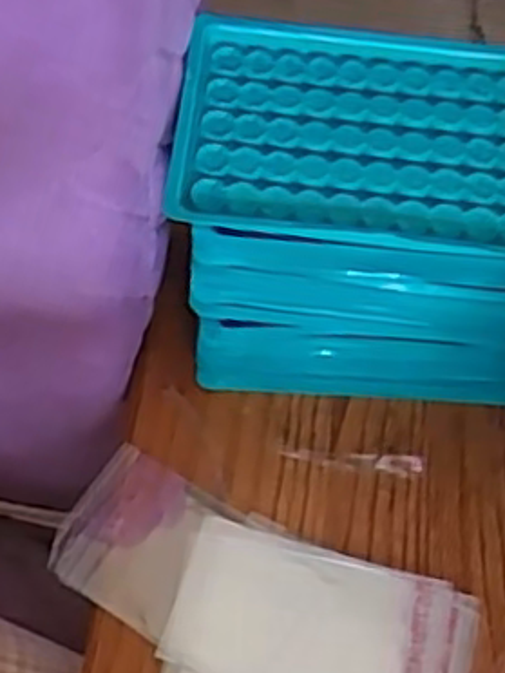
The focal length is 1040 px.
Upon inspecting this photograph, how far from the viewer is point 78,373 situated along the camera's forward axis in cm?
41.0

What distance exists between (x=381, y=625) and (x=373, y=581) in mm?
17

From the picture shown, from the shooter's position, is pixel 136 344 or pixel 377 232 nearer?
pixel 377 232

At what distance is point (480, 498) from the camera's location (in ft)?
1.35

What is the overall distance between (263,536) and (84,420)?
3.69 inches

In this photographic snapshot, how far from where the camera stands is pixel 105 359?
0.41m

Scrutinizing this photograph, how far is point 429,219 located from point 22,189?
0.440 ft

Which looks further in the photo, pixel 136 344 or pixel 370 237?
pixel 136 344

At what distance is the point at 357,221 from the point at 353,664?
156 mm

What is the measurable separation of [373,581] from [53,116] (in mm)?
202

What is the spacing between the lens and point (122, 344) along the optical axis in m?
0.41

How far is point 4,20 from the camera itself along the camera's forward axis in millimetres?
295

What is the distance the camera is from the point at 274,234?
0.35 meters

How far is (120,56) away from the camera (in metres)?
0.31

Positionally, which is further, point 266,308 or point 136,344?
point 136,344

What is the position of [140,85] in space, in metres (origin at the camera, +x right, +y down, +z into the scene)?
(-0.035, -0.077, 0.324)

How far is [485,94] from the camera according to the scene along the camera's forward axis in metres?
0.38

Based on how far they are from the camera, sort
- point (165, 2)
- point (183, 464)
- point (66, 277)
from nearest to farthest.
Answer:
point (165, 2) → point (66, 277) → point (183, 464)

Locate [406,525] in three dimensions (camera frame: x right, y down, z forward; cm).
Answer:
(5.9, 7.3, 40.1)

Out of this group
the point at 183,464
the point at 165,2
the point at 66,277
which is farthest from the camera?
the point at 183,464

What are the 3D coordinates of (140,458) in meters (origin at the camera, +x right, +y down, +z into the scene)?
(-0.044, 0.048, 0.406)

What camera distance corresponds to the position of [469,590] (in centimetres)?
39.0

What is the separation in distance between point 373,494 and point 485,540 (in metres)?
0.04
